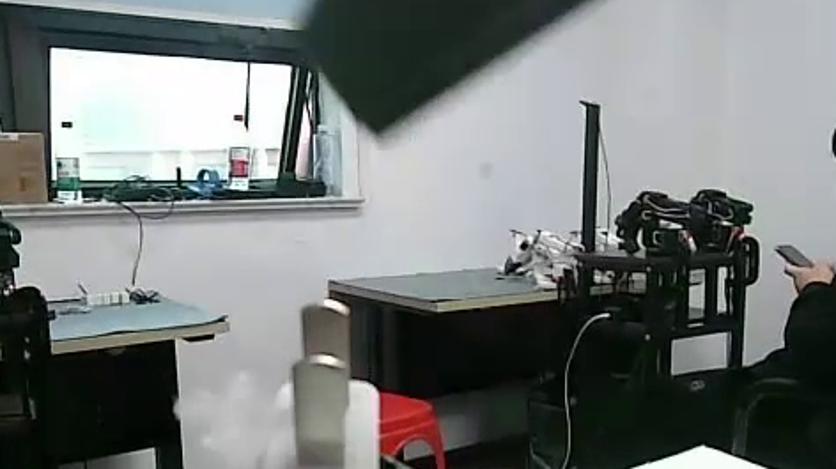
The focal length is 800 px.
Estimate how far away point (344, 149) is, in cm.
186.5
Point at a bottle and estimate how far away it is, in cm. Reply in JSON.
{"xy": [241, 170], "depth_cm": 187.5}
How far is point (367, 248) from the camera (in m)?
1.922
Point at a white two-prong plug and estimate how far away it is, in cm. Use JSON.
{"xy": [314, 452], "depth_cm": 11.4}
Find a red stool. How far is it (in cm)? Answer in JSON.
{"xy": [410, 422], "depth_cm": 148.3}
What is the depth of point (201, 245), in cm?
175.9
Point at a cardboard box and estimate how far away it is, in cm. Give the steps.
Position in the image: (7, 165)
Opposite edges: (8, 133), (8, 204)
Apparent size = 204 − 133 = 71 px
Actual size ≈ 13.3 cm
Depth = focal length × actual size / apparent size = 800 × 13.3 / 71 = 149.9 cm
